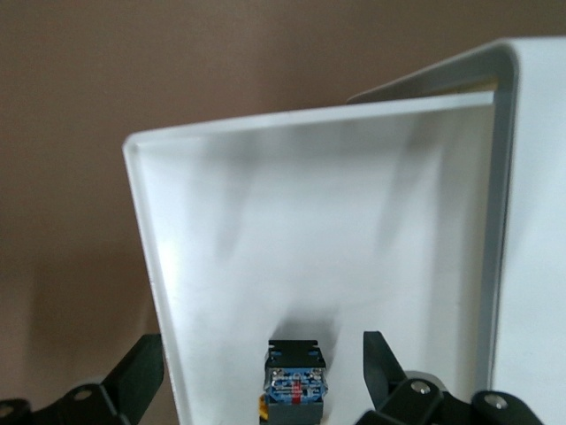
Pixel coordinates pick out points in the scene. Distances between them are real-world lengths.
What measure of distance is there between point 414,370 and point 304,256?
11.9cm

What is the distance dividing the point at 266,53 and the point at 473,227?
0.29m

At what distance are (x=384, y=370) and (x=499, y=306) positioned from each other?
8.6cm

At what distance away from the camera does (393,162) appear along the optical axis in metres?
0.21

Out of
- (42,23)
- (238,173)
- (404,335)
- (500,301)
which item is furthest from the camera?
(42,23)

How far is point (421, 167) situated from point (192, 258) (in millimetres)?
161

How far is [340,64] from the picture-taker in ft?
1.29

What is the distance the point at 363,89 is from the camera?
40.2 cm

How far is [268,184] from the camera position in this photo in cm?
22.0

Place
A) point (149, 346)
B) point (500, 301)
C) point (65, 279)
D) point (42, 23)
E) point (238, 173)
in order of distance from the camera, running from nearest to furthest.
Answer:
point (149, 346)
point (500, 301)
point (238, 173)
point (42, 23)
point (65, 279)

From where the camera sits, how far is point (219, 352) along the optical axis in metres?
0.26

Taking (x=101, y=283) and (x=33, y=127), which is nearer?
(x=33, y=127)

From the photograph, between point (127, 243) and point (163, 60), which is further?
point (127, 243)

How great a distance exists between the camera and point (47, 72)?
369 mm

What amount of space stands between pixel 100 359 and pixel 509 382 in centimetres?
46.1

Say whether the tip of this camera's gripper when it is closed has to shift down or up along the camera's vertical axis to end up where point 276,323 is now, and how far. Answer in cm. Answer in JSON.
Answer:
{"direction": "down", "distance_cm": 2.2}

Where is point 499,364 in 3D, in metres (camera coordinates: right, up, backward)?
(0.108, -0.076, -0.171)

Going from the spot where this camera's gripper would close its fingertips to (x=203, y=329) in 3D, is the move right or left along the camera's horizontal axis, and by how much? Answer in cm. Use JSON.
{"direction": "left", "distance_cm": 4.9}

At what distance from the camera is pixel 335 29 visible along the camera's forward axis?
384 millimetres

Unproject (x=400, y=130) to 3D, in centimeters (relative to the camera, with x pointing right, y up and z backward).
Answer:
(6.8, 4.9, -20.1)

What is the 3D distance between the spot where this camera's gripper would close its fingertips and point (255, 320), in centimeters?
9.2

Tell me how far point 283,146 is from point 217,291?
11.3cm

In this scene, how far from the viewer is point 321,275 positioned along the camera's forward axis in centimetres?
24.0

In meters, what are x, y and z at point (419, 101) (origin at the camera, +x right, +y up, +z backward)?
(0.068, 0.057, -0.172)

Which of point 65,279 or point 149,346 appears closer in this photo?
point 149,346

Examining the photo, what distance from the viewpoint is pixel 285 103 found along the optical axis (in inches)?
15.66

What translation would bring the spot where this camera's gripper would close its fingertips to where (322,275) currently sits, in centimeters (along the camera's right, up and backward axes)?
(3.7, 1.6, -7.6)
